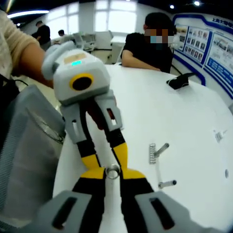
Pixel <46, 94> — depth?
169.6cm
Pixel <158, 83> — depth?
48.7cm
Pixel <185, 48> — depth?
223.1cm
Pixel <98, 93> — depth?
14.5cm
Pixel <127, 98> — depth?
37.7cm
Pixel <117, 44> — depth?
164.0cm
